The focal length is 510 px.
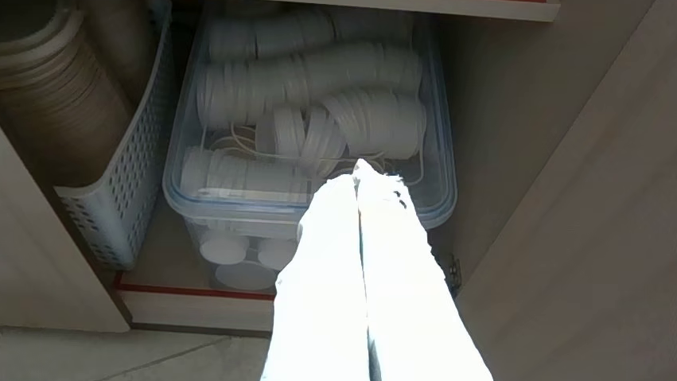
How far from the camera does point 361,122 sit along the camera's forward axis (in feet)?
2.01

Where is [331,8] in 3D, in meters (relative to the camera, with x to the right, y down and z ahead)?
(-0.011, -0.247, 0.708)

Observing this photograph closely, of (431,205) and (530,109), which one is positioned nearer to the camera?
(530,109)

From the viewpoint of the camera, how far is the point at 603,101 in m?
0.32

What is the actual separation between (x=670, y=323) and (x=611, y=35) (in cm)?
17.1

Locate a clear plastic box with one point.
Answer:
(313,111)

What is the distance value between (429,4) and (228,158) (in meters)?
0.26

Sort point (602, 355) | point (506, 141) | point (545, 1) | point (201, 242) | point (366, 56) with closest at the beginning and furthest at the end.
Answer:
1. point (602, 355)
2. point (545, 1)
3. point (506, 141)
4. point (201, 242)
5. point (366, 56)

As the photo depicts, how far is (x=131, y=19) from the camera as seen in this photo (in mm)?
615

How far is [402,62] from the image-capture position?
0.67 meters

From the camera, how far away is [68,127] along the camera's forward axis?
0.53 meters

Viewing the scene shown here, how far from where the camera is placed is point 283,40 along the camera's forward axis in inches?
26.56

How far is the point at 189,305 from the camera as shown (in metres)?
0.66

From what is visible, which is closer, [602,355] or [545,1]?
[602,355]

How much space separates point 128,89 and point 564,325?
0.54 metres

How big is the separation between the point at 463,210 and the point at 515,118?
0.507 feet

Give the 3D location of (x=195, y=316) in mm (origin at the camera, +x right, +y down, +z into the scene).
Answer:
(-195, 172, 680)

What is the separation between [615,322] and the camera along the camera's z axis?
296mm
